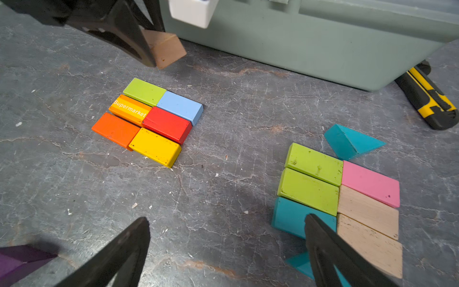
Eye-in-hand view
[request] Tell me the distance between the teal prism @ (291, 216) and the pink bar @ (370, 183). Answer in centimeters. Digits only.
[reply] 9.9
[request] For my lab report, what is the width of the pink bar in centimeters? Digits only.
[reply] 2.9
